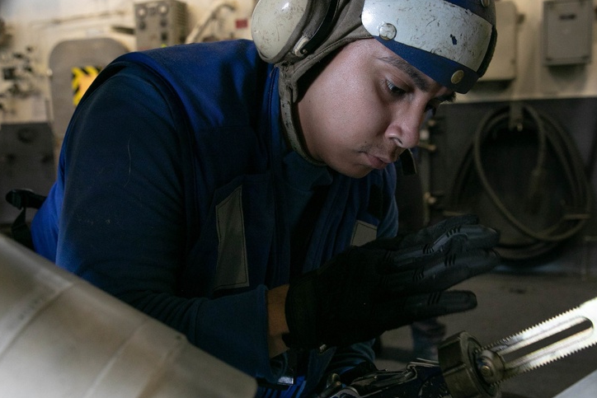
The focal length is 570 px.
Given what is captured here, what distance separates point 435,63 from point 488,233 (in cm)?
30

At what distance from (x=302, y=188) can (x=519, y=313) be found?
2.08 m

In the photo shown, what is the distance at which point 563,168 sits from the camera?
3320 millimetres

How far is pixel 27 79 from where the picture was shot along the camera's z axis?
457cm

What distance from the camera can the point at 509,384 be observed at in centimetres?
209

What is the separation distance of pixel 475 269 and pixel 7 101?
4.76m

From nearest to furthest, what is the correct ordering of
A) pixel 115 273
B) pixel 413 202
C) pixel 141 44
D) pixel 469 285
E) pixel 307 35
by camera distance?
pixel 115 273, pixel 307 35, pixel 413 202, pixel 469 285, pixel 141 44

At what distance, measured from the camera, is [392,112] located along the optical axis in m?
0.96

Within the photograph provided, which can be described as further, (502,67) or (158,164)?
(502,67)

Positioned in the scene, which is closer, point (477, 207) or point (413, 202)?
point (413, 202)

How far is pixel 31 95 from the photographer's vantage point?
459cm

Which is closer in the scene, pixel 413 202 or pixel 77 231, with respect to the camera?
pixel 77 231

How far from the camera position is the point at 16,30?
462 centimetres

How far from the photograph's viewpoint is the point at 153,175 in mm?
836

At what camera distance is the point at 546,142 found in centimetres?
337

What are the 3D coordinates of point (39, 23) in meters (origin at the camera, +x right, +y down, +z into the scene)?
(-1.99, -1.35, 4.58)

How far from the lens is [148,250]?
0.80 m

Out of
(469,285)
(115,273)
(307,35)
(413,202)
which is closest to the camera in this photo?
(115,273)

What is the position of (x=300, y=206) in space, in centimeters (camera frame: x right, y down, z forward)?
(0, 1, 109)

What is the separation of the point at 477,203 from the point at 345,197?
8.78 feet

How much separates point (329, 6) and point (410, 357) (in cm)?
182

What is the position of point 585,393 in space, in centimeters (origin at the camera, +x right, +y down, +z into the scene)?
(20, 13, 38)

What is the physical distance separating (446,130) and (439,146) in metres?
0.11
